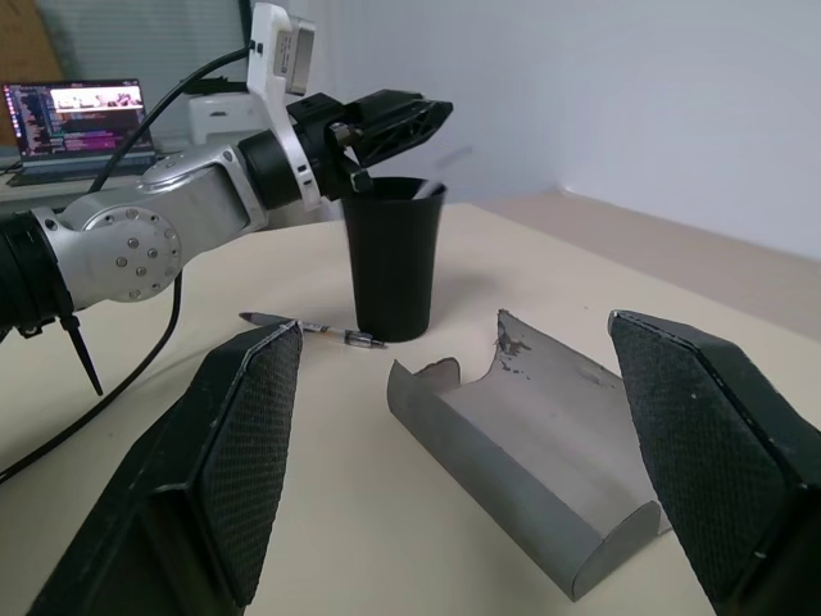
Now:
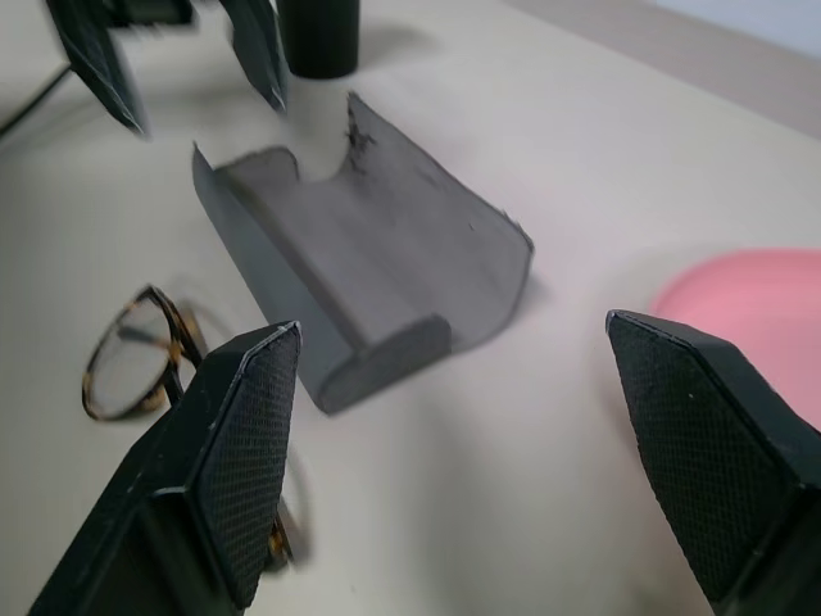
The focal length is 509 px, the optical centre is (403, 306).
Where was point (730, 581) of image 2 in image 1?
on the gripper
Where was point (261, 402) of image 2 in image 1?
on the gripper
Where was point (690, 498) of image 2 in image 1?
on the gripper
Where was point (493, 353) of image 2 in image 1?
out of view
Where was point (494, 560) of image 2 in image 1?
out of view
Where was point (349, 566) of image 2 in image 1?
out of view
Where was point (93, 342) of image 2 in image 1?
out of view
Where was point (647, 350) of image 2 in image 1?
on the gripper
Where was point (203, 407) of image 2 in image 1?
on the gripper
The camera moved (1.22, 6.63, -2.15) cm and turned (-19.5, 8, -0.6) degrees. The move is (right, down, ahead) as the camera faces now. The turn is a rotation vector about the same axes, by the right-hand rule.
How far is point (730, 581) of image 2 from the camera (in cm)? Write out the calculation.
Same point in image 1: it moves with the camera, so can't triangulate
Estimated depth ~ 6.5 cm
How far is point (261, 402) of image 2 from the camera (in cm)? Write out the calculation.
Same point in image 1: it moves with the camera, so can't triangulate
Estimated depth ~ 7.7 cm
